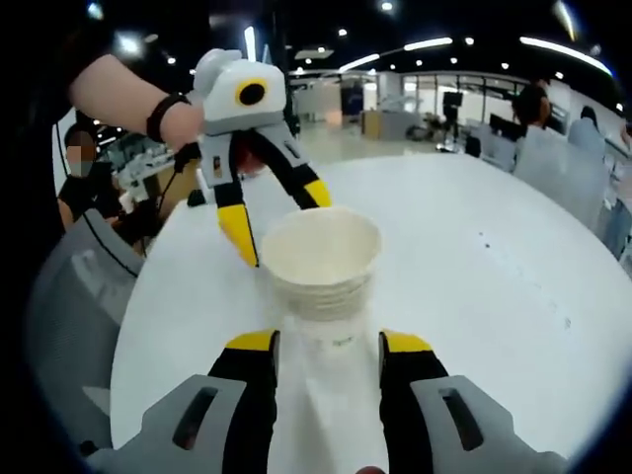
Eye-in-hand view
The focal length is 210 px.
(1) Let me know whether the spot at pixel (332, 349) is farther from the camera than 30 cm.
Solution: Nope
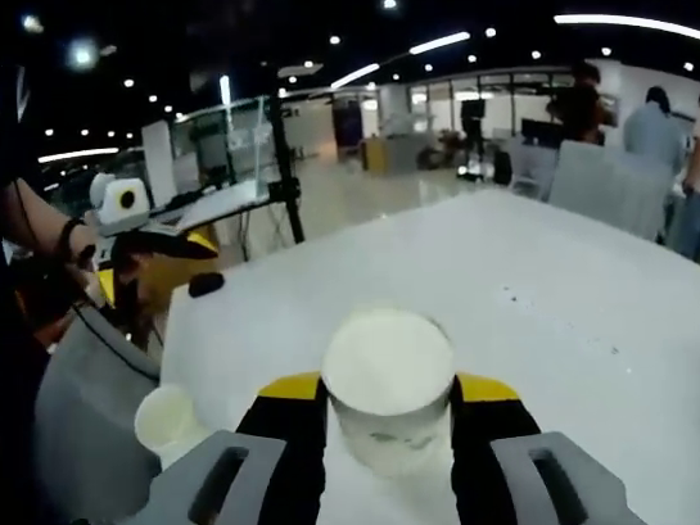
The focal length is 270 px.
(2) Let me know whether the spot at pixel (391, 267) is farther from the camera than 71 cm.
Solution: Nope
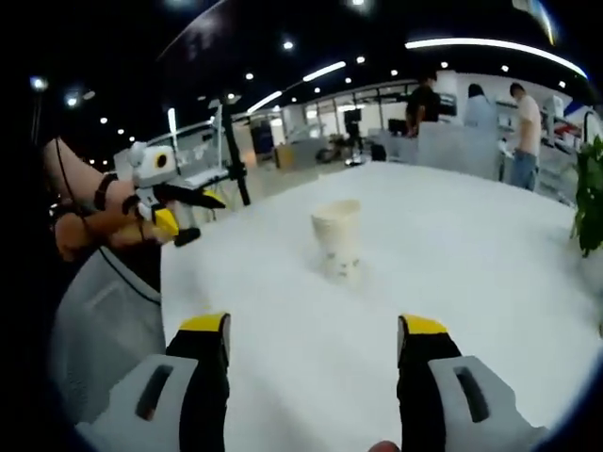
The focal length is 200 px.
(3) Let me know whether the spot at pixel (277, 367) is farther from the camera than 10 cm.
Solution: Yep
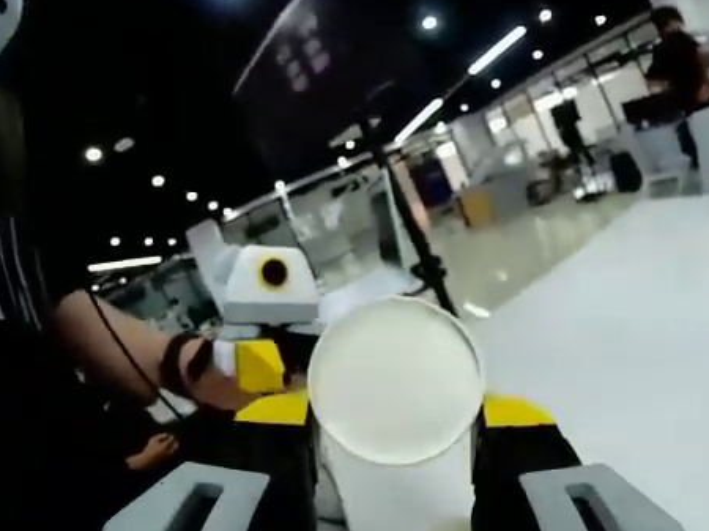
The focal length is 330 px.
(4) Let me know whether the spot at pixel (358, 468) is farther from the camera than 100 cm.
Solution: Nope
